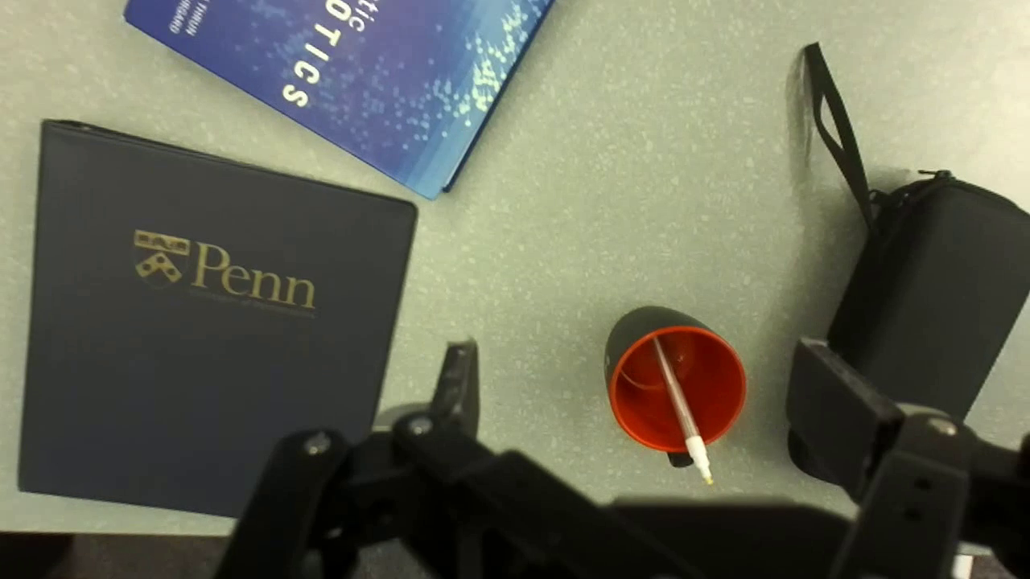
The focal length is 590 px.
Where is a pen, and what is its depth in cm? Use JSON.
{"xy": [681, 399], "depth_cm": 40.9}
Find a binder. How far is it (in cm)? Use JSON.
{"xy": [217, 377], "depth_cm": 46.1}
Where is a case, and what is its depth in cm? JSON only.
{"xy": [941, 297], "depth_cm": 40.6}
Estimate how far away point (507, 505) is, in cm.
8.7
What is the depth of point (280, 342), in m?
0.460
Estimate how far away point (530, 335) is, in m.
0.472
